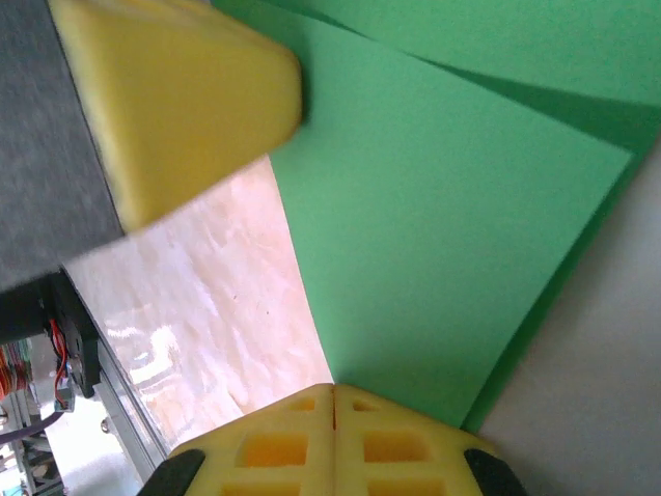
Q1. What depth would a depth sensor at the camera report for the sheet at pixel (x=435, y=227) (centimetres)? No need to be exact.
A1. About 7 centimeters

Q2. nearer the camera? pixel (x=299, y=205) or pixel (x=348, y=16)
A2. Pixel (x=348, y=16)

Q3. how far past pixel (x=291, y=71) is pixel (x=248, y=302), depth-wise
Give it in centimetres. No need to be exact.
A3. About 4 centimeters

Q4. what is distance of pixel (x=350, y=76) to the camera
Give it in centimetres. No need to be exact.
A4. About 7 centimeters

